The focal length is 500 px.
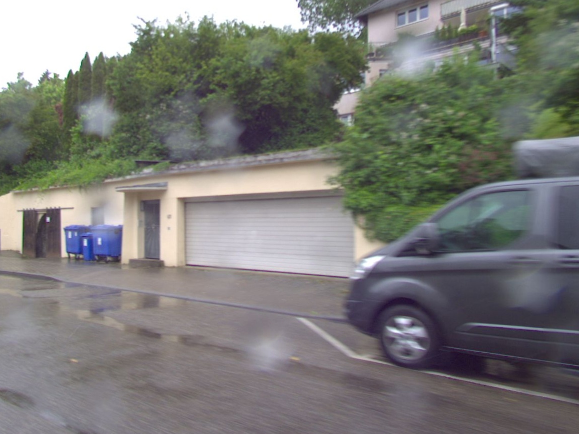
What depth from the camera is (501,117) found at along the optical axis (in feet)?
34.7

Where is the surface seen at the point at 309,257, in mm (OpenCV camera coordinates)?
(492, 1013, 13239)

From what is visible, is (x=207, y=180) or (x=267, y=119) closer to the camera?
(x=207, y=180)

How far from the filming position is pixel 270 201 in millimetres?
13922

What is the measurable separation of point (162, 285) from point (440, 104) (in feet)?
27.1

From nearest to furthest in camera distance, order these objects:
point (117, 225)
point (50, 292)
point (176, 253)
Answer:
point (50, 292) < point (176, 253) < point (117, 225)

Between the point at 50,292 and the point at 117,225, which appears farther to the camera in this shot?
the point at 117,225

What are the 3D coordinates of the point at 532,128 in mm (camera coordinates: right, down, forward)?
(4724, -1693, 10522)

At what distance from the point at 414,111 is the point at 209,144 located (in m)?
9.93

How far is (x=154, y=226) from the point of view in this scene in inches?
683

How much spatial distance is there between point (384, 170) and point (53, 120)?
24.9 meters

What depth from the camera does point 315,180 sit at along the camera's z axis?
1265cm

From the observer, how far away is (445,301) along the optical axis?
204 inches

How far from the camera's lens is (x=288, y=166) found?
1286 centimetres

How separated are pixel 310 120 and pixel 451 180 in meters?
14.7

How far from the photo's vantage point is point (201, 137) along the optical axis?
754 inches

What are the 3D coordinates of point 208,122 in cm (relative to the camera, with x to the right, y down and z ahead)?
(-328, -367, 1974)

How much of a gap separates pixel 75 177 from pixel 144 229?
6894 millimetres

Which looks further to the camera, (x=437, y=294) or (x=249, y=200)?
(x=249, y=200)

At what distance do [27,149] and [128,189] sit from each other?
36.0 feet

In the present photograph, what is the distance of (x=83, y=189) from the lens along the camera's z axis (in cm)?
1906

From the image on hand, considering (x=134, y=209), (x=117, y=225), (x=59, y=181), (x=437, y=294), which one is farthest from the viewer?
(x=59, y=181)

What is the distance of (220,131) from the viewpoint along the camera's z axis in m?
20.1
